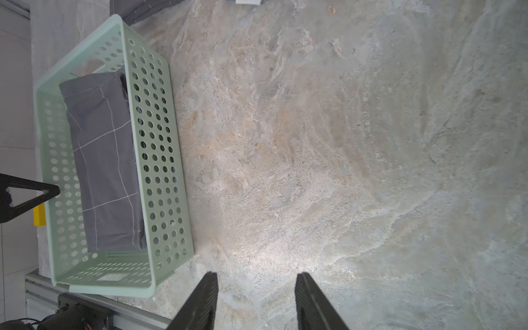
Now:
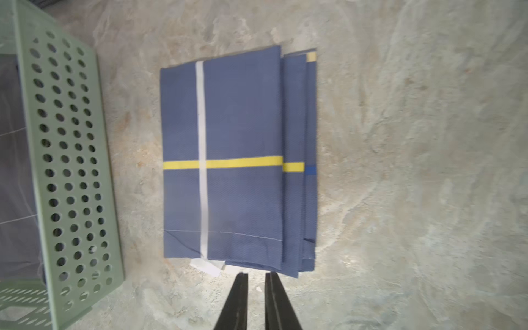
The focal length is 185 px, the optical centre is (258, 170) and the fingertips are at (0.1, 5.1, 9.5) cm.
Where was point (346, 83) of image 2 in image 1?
[407, 92]
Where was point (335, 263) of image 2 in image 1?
[380, 265]
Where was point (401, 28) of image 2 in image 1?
[475, 38]
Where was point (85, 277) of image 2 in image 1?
[169, 245]
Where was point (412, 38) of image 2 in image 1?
[488, 48]
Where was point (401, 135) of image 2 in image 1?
[465, 146]
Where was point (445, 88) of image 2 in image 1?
[522, 101]
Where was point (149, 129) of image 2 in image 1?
[213, 127]
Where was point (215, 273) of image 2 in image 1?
[260, 258]
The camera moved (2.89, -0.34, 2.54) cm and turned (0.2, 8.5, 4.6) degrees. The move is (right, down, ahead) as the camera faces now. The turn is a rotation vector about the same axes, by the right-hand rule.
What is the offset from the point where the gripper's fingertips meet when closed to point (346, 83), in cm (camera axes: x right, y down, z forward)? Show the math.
Same point in image 1: (407, 92)
Lens distortion: small
With the camera's turn undone = (407, 92) rotated by (-0.2, -8.5, -4.6) degrees = (360, 91)
Shift in x = 360 - 346 = 14 px
Pixels from centre = 360 - 258 = 102 px
Depth = (focal length · move right - pixels from centre · move ahead) / shift = (185 · 2.89 - 102 · 2.54) / 14 = (534.65 - 259.08) / 14 = 275.57 / 14 = 19.7 cm
Right of the camera ≈ 9.4 cm
Down from the camera ≈ -8.6 cm
From the fingertips = (right, down, depth) - fingertips = (9.4, -8.6, 19.7) - (0.1, 5.1, 9.5) = (9.3, -13.7, 10.2) cm
Between the fingers? no
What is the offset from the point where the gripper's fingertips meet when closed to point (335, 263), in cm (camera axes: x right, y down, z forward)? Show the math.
Same point in image 1: (380, 265)
Lens distortion: small
With the camera's turn undone = (380, 265) rotated by (-0.2, -8.5, -4.6) degrees = (350, 250)
Shift in x = 350 - 335 = 15 px
Pixels from centre = 350 - 258 = 92 px
Depth = (focal length · move right - pixels from centre · move ahead) / shift = (185 · 2.89 - 92 · 2.54) / 15 = (534.65 - 233.68) / 15 = 300.97 / 15 = 20.1 cm
Right of the camera ≈ 8.4 cm
Down from the camera ≈ 9.4 cm
From the fingertips = (right, down, depth) - fingertips = (8.4, 9.4, 20.1) - (0.1, 5.1, 9.5) = (8.3, 4.3, 10.6) cm
Between the fingers? no
